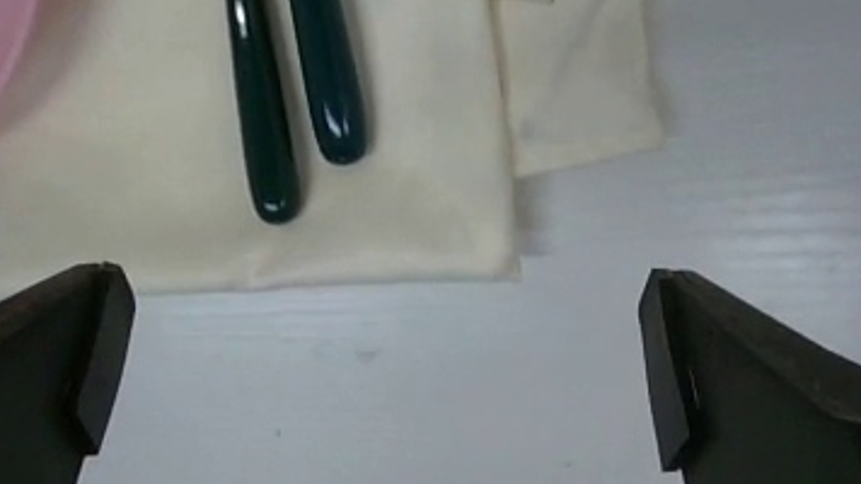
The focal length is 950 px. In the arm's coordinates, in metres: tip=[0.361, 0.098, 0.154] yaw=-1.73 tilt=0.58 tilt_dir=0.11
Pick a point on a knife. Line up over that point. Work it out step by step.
Knife: at (257, 83)
Going straight down, the gripper lands at: (480, 92)
Error right in the image: about -0.064 m
Error up in the image: about 0.002 m
Image right, in the arm's axes = (cos(yaw), sin(yaw)) = (cos(-1.73), sin(-1.73)) = (-0.159, -0.987)
Image up, in the arm's axes = (-sin(yaw), cos(yaw)) = (0.987, -0.159)
Move = error right * image right + error up * image up = -0.064 * (-0.159, -0.987) + 0.002 * (0.987, -0.159) = (0.012, 0.063) m
New position = tip + move = (0.361, 0.098) + (0.012, 0.063) = (0.373, 0.161) m
Length of the move = sqrt(0.012^2 + 0.063^2) = 0.064 m
Lined up before the move (within 0.02 m)? 0.064 >= 0.02, so no
